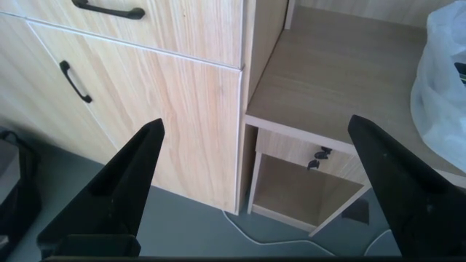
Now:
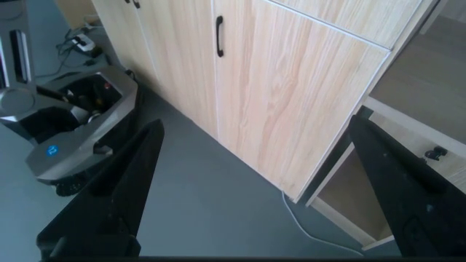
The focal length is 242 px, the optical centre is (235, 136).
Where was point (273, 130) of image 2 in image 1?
[181, 160]
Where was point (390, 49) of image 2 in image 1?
[240, 69]
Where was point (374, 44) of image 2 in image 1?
[223, 66]
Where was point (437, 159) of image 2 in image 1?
[326, 157]
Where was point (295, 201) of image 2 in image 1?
[236, 213]
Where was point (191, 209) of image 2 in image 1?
out of view
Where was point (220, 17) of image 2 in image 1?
[64, 62]
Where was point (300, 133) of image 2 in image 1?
[205, 158]
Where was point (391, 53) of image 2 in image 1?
[243, 72]
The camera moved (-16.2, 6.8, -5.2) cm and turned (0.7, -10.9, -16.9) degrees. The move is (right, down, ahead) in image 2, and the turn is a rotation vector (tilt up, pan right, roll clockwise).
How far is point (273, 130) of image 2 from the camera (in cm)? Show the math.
Match in image 1: (181, 160)
Lens distortion: small
Without the rotation = (181, 160) rotated by (-0.7, 10.9, 16.9) degrees = (222, 153)
Parallax in x = 222 − 273 = -51 px
Pixels from centre = 222 − 235 = -13 px
Depth = (focal length × move right − pixels from centre × move ahead) / parallax = (242 × (-16.2) − (-13) × (-5.2)) / (-51) = (-3920.4 − 67.6) / (-51) = -3988 / (-51) = 78.2 cm
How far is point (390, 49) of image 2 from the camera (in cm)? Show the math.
Match in image 1: (240, 69)
Lens distortion: small
Without the rotation = (240, 69) rotated by (-0.7, 10.9, 16.9) degrees = (306, 82)
Parallax in x = 306 − 390 = -84 px
Pixels from centre = 306 − 235 = 71 px
Depth = (focal length × move right − pixels from centre × move ahead) / parallax = (242 × (-16.2) − 71 × (-5.2)) / (-84) = (-3920.4 − (-369.2)) / (-84) = -3551.2 / (-84) = 42.3 cm
